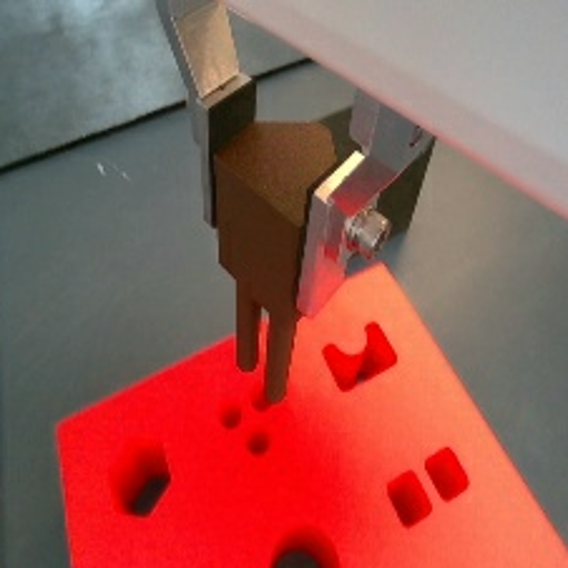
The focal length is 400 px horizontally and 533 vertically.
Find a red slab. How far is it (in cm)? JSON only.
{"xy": [423, 529], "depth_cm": 19.9}
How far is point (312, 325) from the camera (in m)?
0.26
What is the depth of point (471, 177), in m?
0.39
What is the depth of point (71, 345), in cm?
31.7
